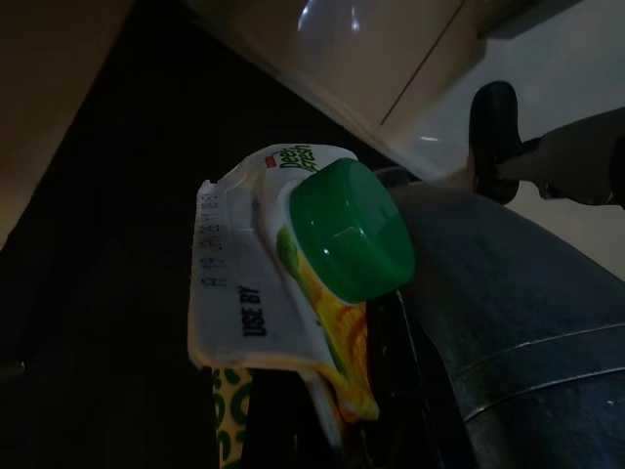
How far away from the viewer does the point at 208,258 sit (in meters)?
0.067

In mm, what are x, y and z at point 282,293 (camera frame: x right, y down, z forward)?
(-5, 10, 65)

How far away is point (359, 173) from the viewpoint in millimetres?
73

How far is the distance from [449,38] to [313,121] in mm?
238

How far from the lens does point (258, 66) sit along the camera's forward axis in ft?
1.900

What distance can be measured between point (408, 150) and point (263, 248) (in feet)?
1.930

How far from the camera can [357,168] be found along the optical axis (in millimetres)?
74

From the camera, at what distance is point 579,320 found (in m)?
0.115

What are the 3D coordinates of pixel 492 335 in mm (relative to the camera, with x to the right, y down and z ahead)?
(51, 30, 115)

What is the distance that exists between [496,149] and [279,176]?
58.5 cm

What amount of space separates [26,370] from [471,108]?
0.779 meters

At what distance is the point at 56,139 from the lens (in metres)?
0.558

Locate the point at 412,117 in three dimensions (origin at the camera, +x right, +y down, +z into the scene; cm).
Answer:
(14.9, -17.9, 61.4)

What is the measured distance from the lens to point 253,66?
1.897 ft

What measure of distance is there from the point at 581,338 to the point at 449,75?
1.902 ft

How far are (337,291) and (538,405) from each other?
0.069 metres

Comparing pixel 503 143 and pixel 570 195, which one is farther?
pixel 503 143

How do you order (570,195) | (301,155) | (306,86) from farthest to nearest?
1. (306,86)
2. (570,195)
3. (301,155)

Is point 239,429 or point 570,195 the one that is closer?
point 239,429

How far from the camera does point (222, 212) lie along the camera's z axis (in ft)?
0.261

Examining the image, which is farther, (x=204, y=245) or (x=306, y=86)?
(x=306, y=86)

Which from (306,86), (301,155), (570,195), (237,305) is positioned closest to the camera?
(237,305)

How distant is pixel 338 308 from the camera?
7.0cm
